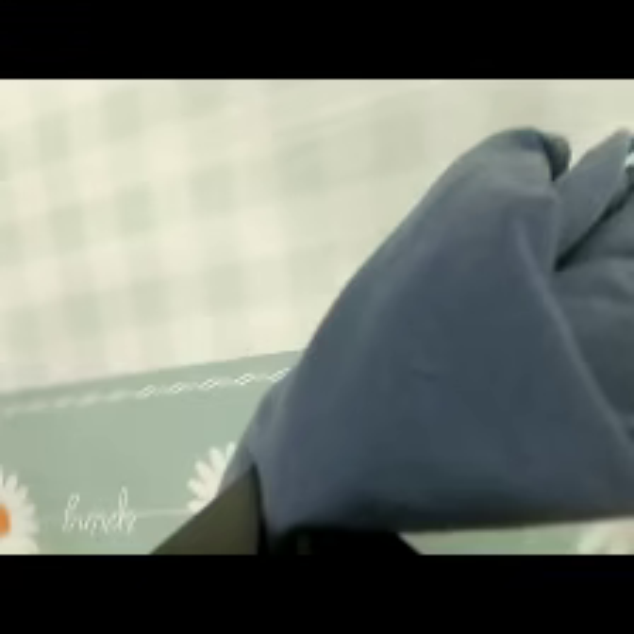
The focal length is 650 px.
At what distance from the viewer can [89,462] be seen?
0.657m

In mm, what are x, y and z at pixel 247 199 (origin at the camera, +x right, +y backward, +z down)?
(-23, -535, -126)

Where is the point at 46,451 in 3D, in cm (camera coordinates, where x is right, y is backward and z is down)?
(-23.8, -67.7, 10.4)

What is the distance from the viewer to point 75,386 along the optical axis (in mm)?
645

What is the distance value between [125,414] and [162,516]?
0.105 m

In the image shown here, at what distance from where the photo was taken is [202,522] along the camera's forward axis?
0.146 metres

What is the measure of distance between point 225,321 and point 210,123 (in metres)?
0.165

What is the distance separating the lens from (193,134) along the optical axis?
1.791ft

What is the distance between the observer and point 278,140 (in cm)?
51.4

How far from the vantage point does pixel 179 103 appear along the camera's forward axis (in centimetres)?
54.6

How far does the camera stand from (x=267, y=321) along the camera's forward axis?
0.548 m

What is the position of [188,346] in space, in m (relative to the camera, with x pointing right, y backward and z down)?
(-0.078, -0.584, -0.005)

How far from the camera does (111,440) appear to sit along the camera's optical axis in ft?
2.097

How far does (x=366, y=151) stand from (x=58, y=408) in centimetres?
39.6

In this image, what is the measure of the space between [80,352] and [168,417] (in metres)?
0.113

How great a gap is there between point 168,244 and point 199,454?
0.193 meters

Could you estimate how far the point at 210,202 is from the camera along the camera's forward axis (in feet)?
1.804

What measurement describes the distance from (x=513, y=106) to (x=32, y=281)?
460 mm
